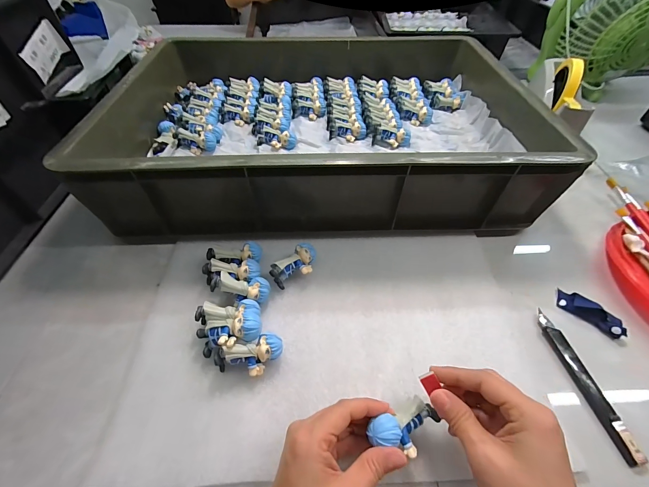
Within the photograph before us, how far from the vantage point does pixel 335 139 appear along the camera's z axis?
514 mm

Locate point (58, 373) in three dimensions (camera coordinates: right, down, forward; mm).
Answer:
(-273, 133, 308)

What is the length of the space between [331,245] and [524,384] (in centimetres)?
25.8

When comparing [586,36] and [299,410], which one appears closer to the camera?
[299,410]

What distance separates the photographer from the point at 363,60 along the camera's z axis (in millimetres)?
605

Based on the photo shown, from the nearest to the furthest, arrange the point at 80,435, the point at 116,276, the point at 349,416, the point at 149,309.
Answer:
the point at 349,416, the point at 80,435, the point at 149,309, the point at 116,276

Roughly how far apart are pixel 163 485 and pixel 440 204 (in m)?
0.435

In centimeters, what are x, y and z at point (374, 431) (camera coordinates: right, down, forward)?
(3.9, 14.6, 23.2)

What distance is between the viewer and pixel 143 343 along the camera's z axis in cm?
31.8

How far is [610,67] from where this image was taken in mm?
602

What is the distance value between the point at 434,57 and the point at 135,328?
694 millimetres

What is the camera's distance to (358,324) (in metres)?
0.332

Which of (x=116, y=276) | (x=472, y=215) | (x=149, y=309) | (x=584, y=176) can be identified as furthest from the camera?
(x=584, y=176)

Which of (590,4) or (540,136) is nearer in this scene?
(540,136)

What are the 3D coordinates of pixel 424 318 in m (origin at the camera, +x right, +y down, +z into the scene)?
(0.113, 0.084, 0.337)

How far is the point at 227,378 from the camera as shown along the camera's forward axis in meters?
0.296

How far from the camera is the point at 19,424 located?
0.915ft

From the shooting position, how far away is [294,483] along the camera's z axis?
0.201m

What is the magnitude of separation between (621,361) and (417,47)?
602mm

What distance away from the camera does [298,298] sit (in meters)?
0.351

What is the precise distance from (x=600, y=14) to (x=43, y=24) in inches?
35.80

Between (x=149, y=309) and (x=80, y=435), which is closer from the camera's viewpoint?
(x=80, y=435)

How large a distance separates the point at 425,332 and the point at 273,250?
0.683 feet
